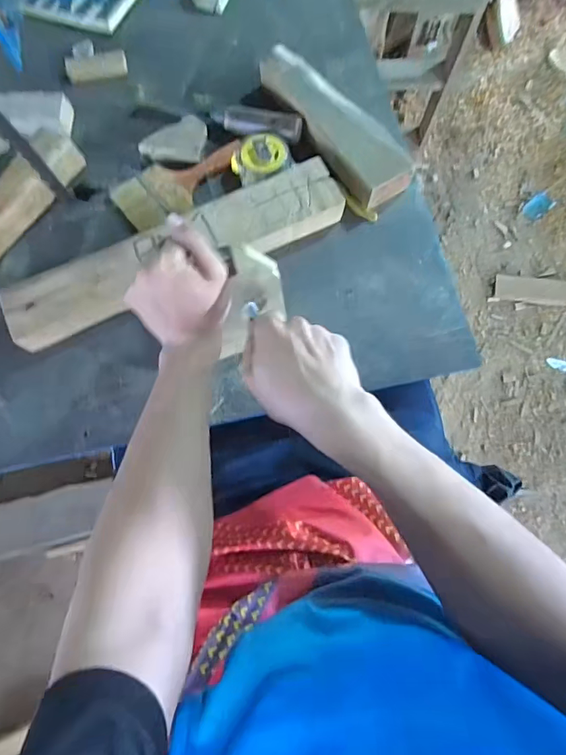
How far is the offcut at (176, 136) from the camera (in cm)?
56.8
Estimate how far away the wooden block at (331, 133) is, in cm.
56.1
